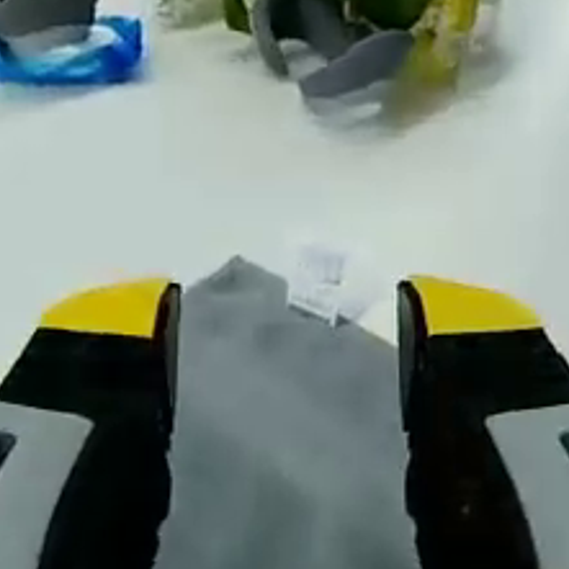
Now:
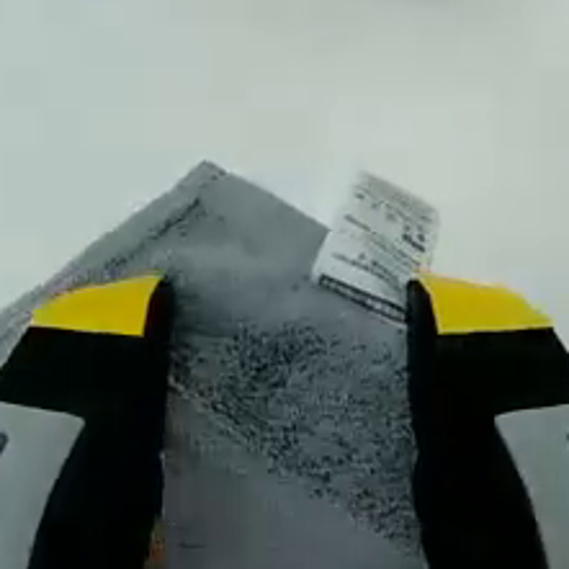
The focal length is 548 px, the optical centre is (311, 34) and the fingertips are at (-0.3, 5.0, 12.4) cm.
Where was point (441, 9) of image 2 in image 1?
[382, 165]
